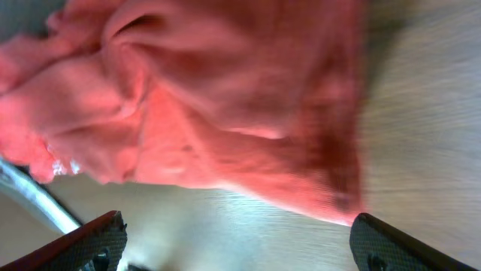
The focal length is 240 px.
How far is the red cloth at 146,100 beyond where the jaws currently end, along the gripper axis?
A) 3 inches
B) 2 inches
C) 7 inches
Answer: A
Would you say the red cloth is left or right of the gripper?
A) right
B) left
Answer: B
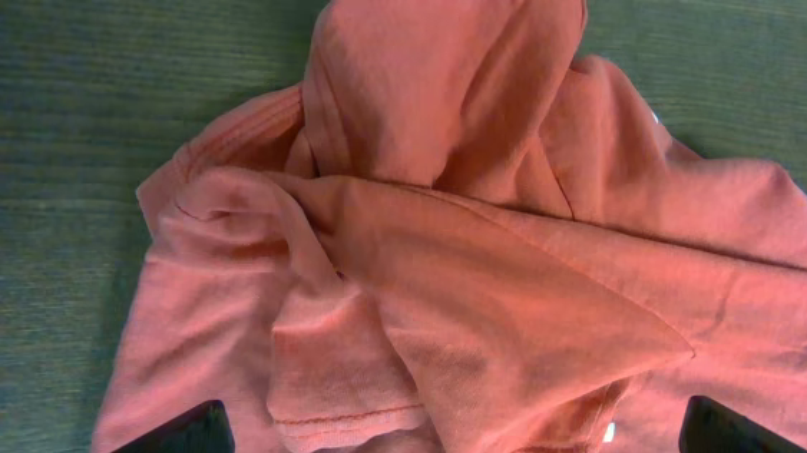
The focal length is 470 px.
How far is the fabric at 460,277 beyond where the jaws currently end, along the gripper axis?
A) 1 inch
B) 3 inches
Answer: B
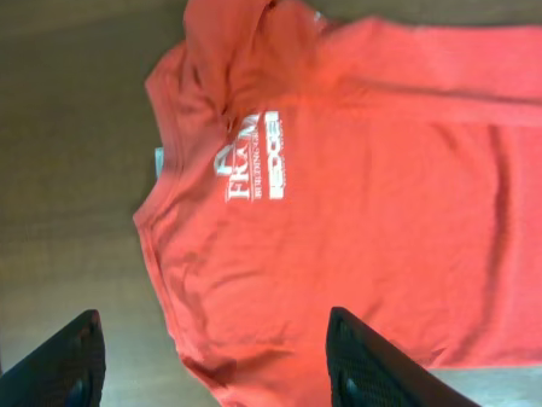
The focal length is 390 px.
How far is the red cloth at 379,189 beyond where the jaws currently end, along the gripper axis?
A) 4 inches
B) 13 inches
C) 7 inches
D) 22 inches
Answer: B
